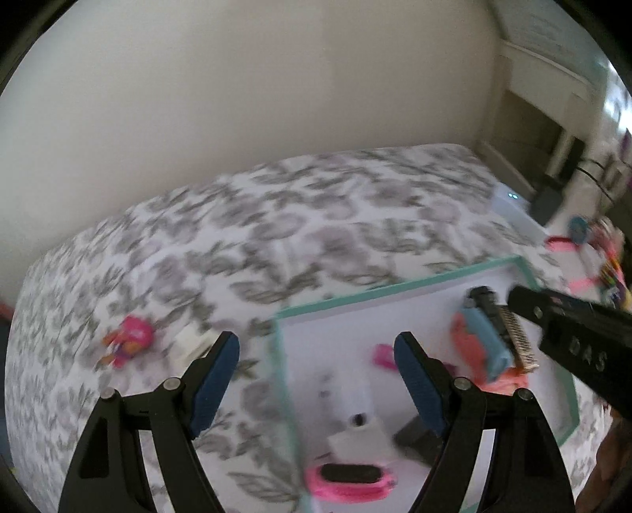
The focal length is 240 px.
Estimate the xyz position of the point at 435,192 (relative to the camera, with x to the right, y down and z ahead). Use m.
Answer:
(0.179, -0.116, 0.314)

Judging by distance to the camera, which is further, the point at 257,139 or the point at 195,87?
the point at 257,139

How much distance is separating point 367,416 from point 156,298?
0.266 meters

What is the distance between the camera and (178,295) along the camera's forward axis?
0.829ft

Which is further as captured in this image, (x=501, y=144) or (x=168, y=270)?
(x=501, y=144)

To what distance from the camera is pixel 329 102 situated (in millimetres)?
340

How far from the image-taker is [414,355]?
9.0cm

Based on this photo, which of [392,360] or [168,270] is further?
[168,270]

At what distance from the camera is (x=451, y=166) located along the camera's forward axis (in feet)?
1.154

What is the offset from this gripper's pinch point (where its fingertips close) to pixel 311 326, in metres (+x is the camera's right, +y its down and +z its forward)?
(-0.003, 0.017, 0.092)

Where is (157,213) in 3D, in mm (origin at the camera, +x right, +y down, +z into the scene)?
(-267, -98, 341)

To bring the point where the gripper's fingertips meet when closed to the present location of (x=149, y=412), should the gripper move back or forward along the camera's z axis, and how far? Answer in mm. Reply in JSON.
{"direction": "back", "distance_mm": 77}

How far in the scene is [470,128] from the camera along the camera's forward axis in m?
0.398

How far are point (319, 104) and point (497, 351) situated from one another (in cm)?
42.0

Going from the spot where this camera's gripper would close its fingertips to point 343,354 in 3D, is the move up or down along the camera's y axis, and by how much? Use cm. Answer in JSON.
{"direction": "down", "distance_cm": 3.9}

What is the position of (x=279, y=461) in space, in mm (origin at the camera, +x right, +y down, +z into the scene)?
(-31, 163, 160)

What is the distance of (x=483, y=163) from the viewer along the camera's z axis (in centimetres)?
36.3

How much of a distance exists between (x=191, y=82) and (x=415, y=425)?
20.37 inches

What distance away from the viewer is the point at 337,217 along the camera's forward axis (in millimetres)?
297

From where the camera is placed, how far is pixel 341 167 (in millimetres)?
355

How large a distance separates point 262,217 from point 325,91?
0.246 metres

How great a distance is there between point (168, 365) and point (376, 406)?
211mm

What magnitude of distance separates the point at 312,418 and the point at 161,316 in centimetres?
20.1

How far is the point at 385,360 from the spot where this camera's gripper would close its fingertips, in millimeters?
95

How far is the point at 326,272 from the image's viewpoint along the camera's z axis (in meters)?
0.255

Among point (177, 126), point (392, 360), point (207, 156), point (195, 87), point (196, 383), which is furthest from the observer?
point (207, 156)

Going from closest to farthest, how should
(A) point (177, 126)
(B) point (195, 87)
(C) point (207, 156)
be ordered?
(B) point (195, 87) < (A) point (177, 126) < (C) point (207, 156)
